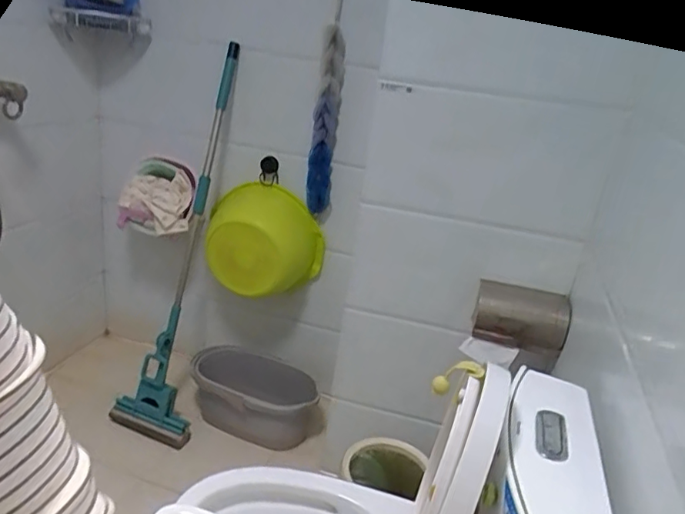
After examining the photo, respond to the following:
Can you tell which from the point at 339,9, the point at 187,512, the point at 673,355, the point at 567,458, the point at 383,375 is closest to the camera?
the point at 187,512

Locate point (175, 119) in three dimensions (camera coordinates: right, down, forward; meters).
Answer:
(-0.534, -0.439, 1.771)

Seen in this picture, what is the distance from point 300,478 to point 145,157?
3.907 ft

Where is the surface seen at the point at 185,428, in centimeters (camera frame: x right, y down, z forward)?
(-48.0, 52.7, 170.1)

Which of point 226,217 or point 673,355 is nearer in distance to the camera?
point 673,355

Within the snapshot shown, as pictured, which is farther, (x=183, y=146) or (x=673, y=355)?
(x=183, y=146)

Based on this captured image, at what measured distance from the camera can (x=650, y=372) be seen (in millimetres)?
1319

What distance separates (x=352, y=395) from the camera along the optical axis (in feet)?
5.649

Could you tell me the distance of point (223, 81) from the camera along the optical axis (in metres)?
1.699

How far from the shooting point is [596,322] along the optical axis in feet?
4.194

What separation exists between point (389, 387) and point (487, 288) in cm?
46.6

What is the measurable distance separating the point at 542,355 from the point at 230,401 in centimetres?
90.9

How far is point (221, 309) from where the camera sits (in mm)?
2010

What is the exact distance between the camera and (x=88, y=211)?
2.075 metres

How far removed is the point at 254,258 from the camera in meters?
1.706

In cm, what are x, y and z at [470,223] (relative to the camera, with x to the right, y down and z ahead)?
(31.8, -8.3, 137.5)

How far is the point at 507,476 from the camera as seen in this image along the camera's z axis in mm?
718

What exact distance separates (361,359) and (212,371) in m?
0.598

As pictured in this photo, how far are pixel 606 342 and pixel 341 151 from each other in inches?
33.87

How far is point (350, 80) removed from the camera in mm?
1477

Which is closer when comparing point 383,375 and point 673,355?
point 673,355

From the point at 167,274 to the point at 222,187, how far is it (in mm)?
338

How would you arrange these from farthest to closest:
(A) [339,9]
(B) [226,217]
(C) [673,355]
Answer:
(B) [226,217]
(A) [339,9]
(C) [673,355]
